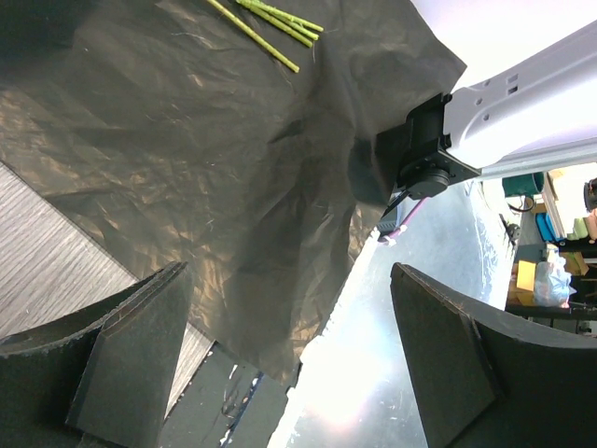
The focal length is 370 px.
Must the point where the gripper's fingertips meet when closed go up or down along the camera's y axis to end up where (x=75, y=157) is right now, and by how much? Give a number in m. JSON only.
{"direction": "up", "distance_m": 0.065}

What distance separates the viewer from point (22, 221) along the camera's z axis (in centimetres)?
22.3

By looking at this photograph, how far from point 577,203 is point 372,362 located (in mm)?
1053

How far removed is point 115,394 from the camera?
85mm

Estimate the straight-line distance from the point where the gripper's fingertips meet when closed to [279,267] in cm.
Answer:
21.6

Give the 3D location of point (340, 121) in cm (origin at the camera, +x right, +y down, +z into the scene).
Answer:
(5.0, -12.6, 44.3)

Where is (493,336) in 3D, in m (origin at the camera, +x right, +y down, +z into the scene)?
(0.040, 0.023, 0.075)

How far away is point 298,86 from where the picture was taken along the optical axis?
407 mm

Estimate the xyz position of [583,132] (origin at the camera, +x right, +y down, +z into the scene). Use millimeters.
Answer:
(470, -155, 599)

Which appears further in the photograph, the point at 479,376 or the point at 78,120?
the point at 78,120

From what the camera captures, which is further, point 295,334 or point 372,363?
point 372,363

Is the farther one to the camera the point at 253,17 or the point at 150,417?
the point at 253,17

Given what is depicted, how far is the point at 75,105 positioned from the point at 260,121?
16.5cm

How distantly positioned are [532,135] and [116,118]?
1.073 ft

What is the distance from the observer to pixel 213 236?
31.6 cm

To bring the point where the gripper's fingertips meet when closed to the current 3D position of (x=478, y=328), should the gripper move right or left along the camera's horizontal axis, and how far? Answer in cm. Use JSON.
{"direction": "right", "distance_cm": 4.3}

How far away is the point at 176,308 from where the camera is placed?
0.426ft

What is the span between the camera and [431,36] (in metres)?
0.524

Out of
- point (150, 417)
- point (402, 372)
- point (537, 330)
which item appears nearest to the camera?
point (537, 330)

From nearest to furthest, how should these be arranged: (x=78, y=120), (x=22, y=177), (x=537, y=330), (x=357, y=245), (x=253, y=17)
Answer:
(x=537, y=330), (x=22, y=177), (x=78, y=120), (x=253, y=17), (x=357, y=245)

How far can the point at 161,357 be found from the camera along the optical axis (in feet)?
0.376

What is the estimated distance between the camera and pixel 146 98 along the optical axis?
285 millimetres

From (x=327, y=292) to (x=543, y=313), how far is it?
10.201 ft

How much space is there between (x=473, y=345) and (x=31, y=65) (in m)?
0.291

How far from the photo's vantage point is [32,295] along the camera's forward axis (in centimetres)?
22.3

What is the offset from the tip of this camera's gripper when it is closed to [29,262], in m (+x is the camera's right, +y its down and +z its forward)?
(-0.163, 0.004, 0.074)

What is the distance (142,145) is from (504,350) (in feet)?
0.909
